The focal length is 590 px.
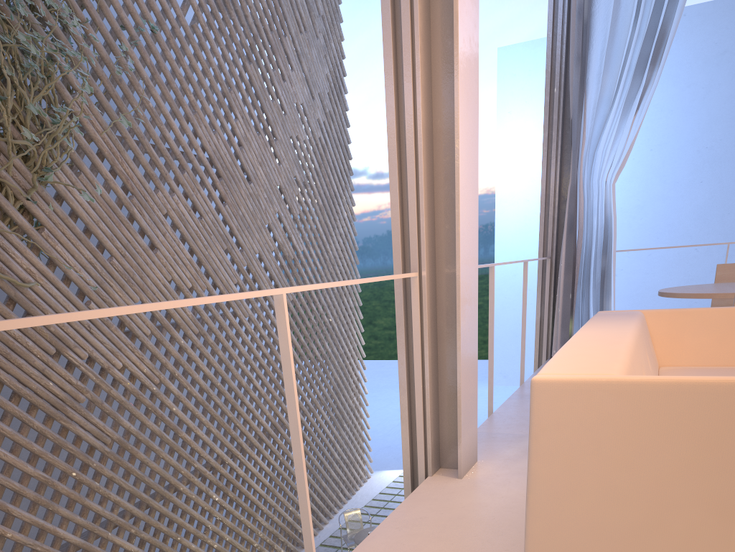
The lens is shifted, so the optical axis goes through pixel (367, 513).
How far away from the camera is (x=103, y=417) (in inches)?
98.7

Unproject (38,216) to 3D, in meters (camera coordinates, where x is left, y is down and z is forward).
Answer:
(1.16, -1.05, 2.08)

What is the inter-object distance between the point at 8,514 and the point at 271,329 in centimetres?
212

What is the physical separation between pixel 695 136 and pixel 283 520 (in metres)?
7.28

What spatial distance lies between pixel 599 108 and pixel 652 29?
0.30 meters

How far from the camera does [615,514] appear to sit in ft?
2.77

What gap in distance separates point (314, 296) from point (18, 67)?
8.14 feet

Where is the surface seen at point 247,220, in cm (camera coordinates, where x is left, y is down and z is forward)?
(69, -167, 337)

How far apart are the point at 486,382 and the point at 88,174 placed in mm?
8159

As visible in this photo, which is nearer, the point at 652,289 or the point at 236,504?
the point at 236,504

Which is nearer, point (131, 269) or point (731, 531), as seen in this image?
point (731, 531)

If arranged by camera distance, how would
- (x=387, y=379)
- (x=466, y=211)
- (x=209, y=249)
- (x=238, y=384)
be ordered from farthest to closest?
(x=387, y=379) > (x=238, y=384) > (x=209, y=249) > (x=466, y=211)

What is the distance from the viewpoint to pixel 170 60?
8.80ft

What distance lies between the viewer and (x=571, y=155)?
2.58 metres

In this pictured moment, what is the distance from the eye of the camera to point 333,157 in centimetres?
446

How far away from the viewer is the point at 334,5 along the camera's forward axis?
14.1 feet

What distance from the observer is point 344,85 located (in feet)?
15.0

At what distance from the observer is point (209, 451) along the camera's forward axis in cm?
329

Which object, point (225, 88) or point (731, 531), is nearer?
point (731, 531)

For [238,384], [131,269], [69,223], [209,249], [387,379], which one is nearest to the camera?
[69,223]

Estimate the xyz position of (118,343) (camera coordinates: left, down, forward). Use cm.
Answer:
(105, -71, 248)

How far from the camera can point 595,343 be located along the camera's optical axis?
105cm

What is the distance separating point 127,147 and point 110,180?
0.27 m
